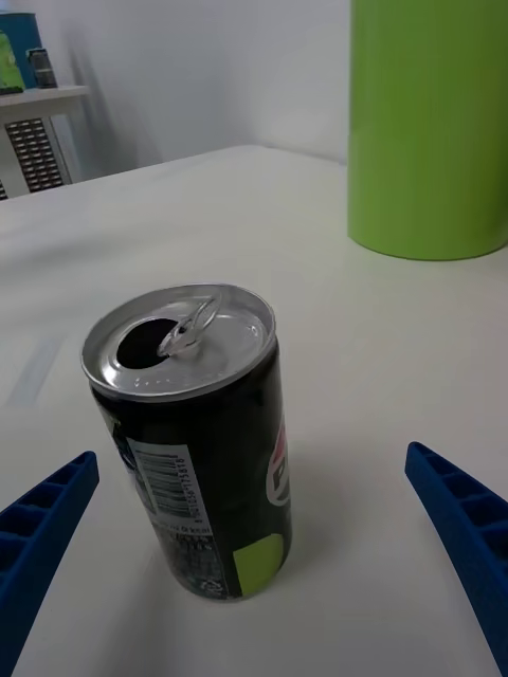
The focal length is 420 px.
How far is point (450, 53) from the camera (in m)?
0.27
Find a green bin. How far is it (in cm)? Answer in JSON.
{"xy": [429, 127], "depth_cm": 30.1}
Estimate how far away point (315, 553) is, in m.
0.16
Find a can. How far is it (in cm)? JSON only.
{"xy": [191, 444], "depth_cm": 10.1}
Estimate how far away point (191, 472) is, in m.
0.11
